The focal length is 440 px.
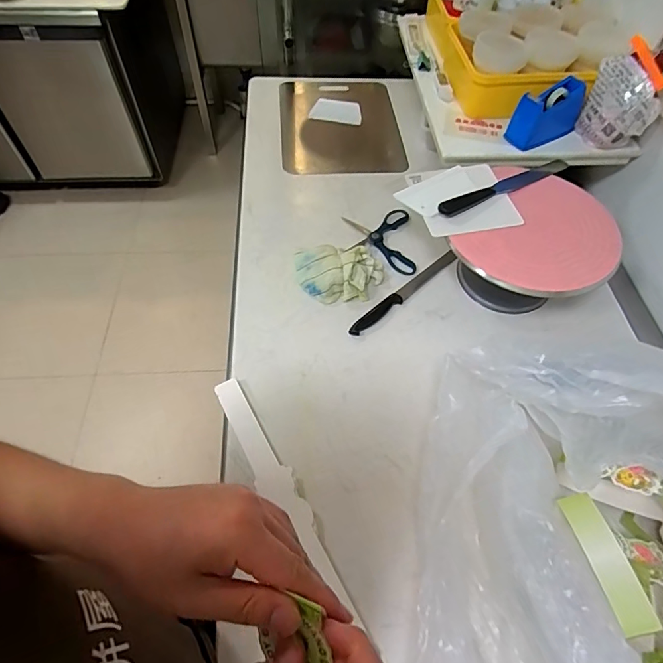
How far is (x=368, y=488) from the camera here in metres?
0.632

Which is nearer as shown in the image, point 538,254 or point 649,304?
point 538,254

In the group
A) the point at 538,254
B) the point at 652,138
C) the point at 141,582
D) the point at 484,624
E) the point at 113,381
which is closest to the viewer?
the point at 141,582

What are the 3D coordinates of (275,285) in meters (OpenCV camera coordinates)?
(-0.102, -0.086, 0.820)

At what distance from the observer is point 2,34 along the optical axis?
159.2cm

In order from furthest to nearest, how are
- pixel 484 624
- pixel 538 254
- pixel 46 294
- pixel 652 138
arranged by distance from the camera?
pixel 46 294 → pixel 652 138 → pixel 538 254 → pixel 484 624

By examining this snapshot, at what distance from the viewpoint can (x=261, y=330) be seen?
771mm

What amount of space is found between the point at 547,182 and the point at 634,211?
0.205m

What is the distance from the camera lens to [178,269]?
199.9 cm

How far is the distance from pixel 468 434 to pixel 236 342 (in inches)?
15.71

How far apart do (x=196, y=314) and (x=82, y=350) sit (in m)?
0.460

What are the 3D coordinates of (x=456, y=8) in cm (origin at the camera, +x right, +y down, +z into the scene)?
(28.1, -72.5, 99.4)

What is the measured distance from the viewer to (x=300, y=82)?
1.252 meters

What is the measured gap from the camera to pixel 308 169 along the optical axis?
106.8cm

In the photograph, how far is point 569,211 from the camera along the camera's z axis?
0.755 metres

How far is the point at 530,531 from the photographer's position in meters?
0.497

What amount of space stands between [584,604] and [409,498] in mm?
228

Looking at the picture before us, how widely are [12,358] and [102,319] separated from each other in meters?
0.349

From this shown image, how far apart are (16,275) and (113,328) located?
0.494 m

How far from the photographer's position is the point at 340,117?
1140 millimetres

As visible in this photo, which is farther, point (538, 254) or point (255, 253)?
point (255, 253)

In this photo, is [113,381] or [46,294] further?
[46,294]

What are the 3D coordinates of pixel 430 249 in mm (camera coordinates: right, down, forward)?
(200, -165, 895)
